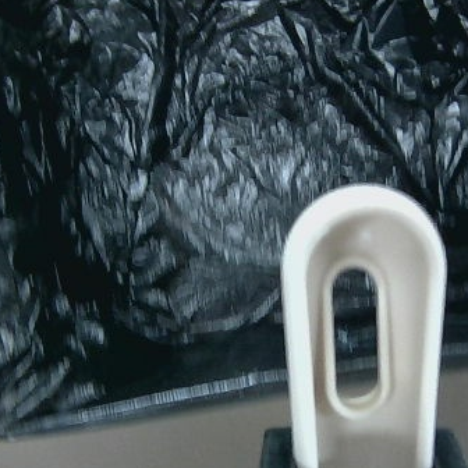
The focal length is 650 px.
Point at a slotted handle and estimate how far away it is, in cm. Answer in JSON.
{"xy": [364, 450], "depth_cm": 14.8}
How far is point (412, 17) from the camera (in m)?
0.337
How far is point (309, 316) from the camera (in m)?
0.132
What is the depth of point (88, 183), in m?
0.342
